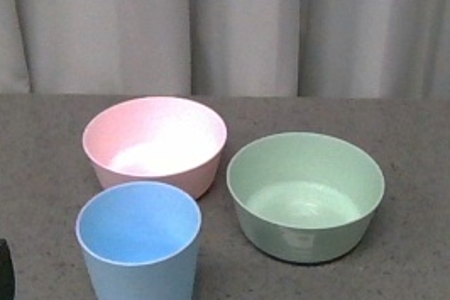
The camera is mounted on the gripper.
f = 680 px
**Question:** Width across the green bowl at [308, 190], please. (Unit: millimeters)
**Answer:** 113 mm

